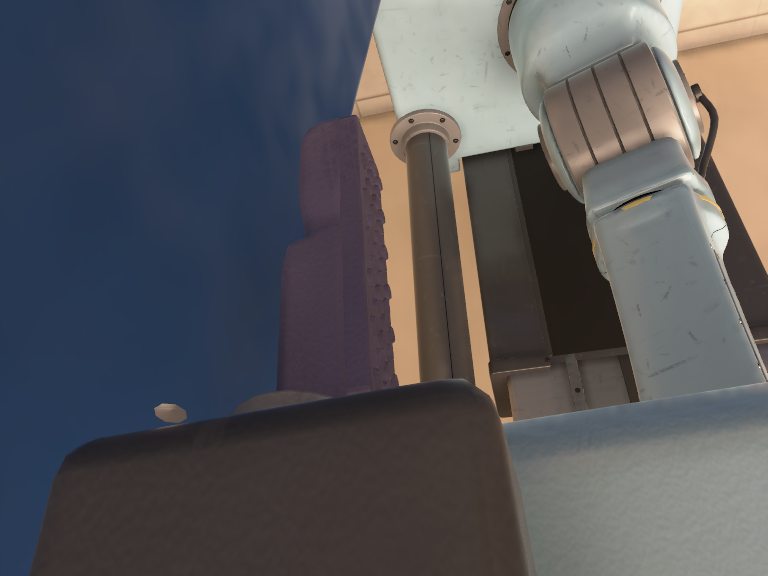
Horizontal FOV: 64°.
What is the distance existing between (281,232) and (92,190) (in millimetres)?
88

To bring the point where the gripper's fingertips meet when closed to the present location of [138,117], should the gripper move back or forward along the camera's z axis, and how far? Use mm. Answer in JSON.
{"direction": "forward", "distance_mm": 22}

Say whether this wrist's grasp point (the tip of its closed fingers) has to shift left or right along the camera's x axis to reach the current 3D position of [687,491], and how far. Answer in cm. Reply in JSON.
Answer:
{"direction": "right", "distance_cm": 2.7}

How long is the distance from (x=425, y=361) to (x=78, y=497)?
1.761 ft

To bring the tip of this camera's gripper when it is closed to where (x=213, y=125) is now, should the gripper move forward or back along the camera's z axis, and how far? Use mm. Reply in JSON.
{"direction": "forward", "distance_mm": 52}

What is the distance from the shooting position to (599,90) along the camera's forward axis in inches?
19.65

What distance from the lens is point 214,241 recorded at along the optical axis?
16.8 cm

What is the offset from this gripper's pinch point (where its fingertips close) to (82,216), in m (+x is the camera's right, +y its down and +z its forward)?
(-0.058, 0.013, 0.006)

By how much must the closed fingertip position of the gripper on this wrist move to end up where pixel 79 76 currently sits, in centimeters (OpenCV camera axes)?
(-5.8, -1.5, 0.5)

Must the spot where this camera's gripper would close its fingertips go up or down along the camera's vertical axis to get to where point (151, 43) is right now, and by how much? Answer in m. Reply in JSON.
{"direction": "up", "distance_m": 0.030}

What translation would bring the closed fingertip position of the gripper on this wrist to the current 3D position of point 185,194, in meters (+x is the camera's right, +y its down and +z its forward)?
(-0.048, 0.004, 0.039)

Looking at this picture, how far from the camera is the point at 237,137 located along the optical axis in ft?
0.592

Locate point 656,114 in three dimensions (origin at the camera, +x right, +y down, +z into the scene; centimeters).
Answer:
(21.3, -13.6, 47.6)

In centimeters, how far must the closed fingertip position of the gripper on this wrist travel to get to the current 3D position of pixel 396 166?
129.5

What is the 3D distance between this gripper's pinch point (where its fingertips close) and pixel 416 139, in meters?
0.640

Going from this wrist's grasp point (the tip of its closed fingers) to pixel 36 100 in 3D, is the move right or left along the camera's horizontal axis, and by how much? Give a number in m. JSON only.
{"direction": "left", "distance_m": 0.061}

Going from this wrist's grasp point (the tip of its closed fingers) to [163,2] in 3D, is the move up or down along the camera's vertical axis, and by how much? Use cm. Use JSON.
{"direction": "up", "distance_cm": 4.1}

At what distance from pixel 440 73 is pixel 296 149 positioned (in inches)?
20.44

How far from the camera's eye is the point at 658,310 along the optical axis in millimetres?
377

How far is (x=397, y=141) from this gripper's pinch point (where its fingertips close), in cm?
66.8
